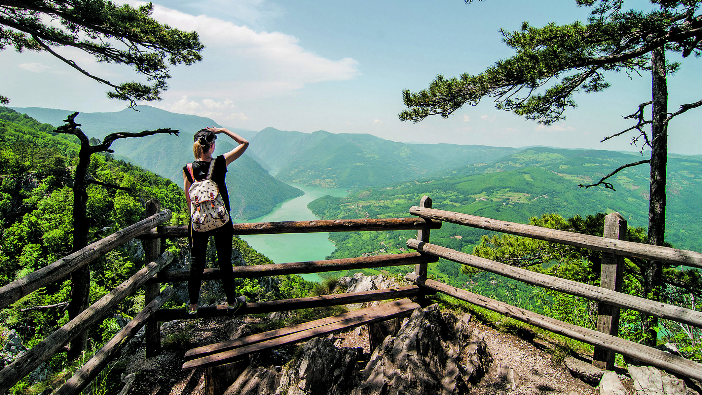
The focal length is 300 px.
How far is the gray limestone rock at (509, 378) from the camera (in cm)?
275.2
